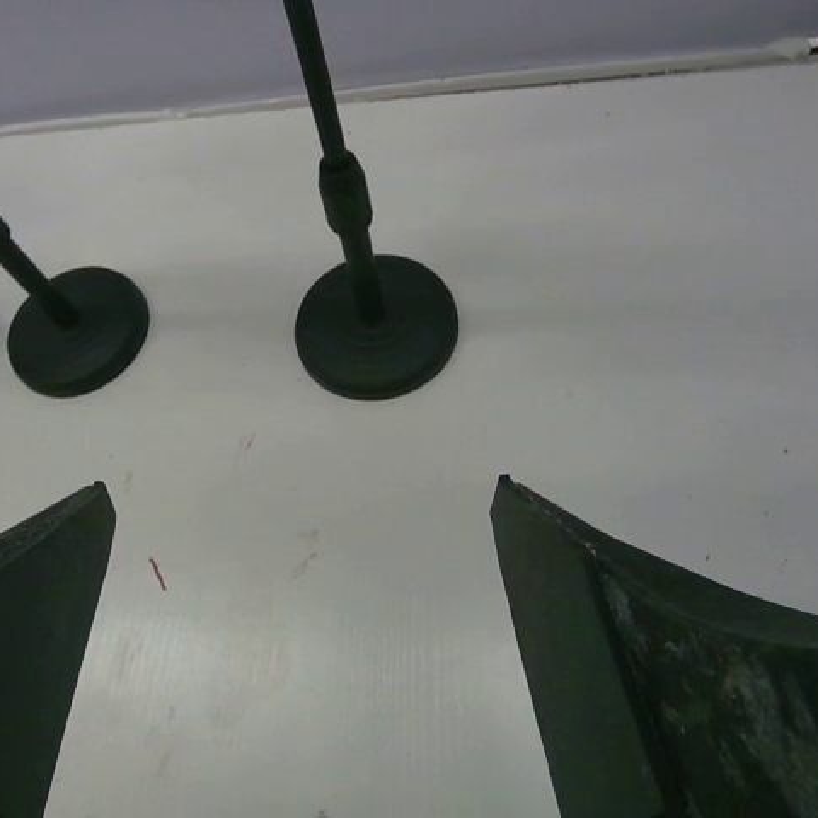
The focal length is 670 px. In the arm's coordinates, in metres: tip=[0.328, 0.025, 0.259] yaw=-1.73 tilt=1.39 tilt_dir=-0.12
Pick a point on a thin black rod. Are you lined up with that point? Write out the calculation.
Thin black rod: at (329, 109)
Going straight down, the gripper lands at: (404, 667)
Gap right in the picture ≈ -0.002 m
Gap up in the picture ≈ 0.206 m
Picture right, in the arm's axes = (cos(yaw), sin(yaw)) = (cos(-1.73), sin(-1.73)) = (-0.159, -0.987)
Picture up, in the arm's axes = (-sin(yaw), cos(yaw)) = (0.987, -0.159)
Move = gap right × picture right + gap up × picture up = -0.002 × (-0.159, -0.987) + 0.206 × (0.987, -0.159) = (0.204, -0.031) m
Goal = tip + move = (0.328, 0.025) + (0.204, -0.031) = (0.532, -0.006) m
Distance to move = √(0.204² + (-0.031)²) = 0.206 m
Lined up (within 0.02 m)? 0.206 ≥ 0.02, so no
